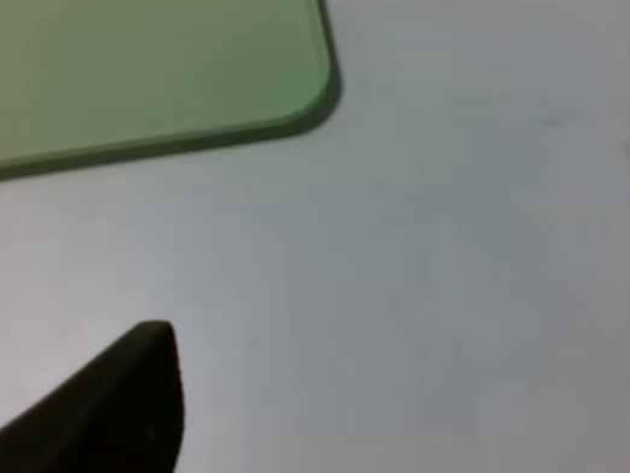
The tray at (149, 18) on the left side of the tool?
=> Yes.
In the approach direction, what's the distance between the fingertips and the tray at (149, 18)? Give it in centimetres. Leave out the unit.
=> 24.7
